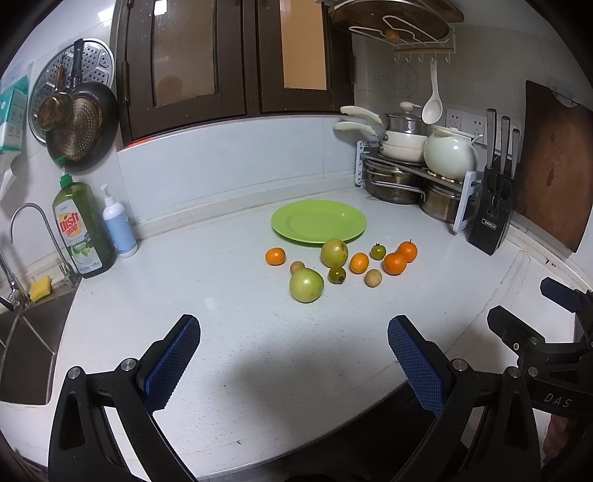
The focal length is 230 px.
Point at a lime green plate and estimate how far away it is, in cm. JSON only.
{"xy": [314, 221], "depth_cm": 53.6}
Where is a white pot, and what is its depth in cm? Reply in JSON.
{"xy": [449, 153], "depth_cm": 41.3}
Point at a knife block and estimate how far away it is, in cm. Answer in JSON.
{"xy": [482, 231], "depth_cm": 40.8}
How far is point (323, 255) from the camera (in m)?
0.389
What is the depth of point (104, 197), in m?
0.375
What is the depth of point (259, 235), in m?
0.505
